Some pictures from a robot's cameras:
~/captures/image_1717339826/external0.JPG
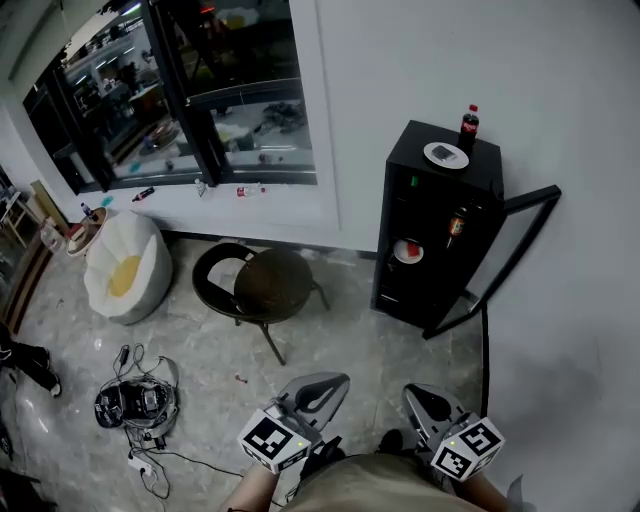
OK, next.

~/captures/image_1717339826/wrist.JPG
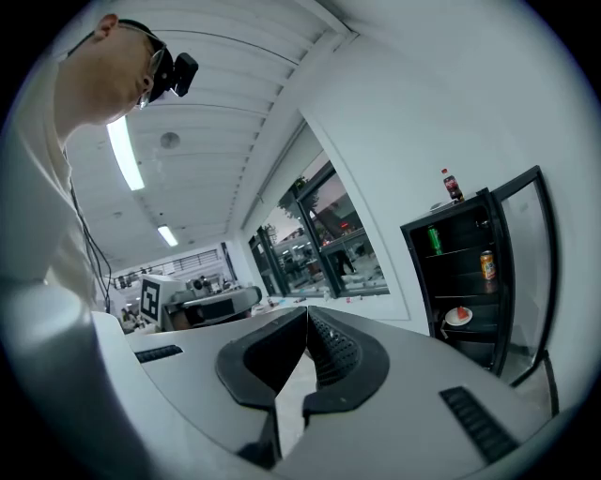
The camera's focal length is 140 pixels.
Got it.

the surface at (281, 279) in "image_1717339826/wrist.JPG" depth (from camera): 3.2 m
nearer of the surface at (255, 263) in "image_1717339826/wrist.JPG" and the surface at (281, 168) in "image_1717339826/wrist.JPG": the surface at (281, 168) in "image_1717339826/wrist.JPG"
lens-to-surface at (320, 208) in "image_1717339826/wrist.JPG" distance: 1.8 m
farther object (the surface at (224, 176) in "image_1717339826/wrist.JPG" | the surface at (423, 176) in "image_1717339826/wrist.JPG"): the surface at (224, 176) in "image_1717339826/wrist.JPG"
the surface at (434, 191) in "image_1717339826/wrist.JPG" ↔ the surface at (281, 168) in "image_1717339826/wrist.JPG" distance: 2.0 m
